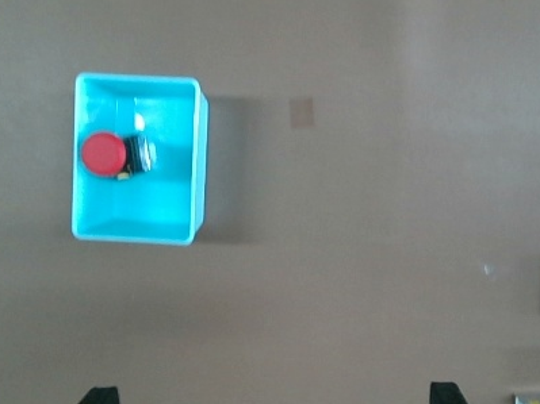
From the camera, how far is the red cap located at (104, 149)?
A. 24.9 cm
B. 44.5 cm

B.

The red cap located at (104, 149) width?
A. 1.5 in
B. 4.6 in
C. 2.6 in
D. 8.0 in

A.

